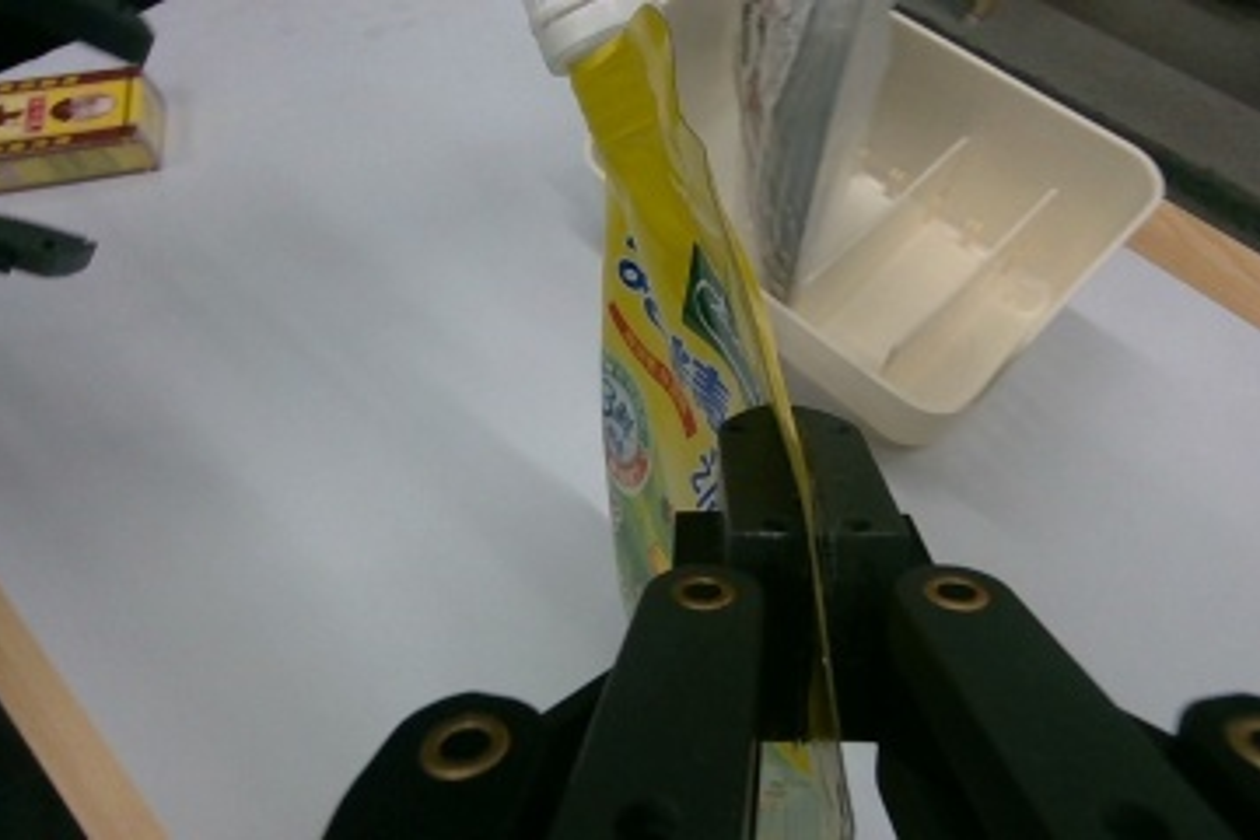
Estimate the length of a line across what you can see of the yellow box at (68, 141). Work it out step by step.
True size ≈ 5.8 cm
Edge pixels: (62, 78), (73, 179)
Size in pixels = √((73 - 62)² + (179 - 78)²) = 102 px
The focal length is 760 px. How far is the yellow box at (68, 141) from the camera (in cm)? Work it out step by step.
Depth = focal length · true size / size in pixels = 760 · 5.8 / 102 = 43.2 cm
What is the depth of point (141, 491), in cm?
33.5
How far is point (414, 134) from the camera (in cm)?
43.7
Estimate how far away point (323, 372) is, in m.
0.36
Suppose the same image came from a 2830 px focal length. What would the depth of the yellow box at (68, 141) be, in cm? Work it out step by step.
Depth = focal length · true size / size in pixels = 2830 · 5.8 / 102 = 160.9 cm
